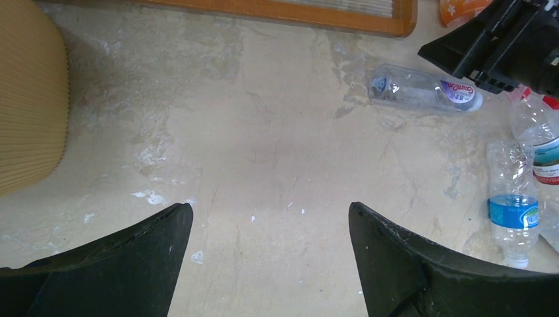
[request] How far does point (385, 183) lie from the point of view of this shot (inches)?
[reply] 17.3 inches
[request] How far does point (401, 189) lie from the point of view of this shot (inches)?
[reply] 17.7 inches
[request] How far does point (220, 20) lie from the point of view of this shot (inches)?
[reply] 13.9 inches
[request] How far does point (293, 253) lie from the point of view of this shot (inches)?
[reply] 15.8 inches
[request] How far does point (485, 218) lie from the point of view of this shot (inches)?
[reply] 20.0 inches
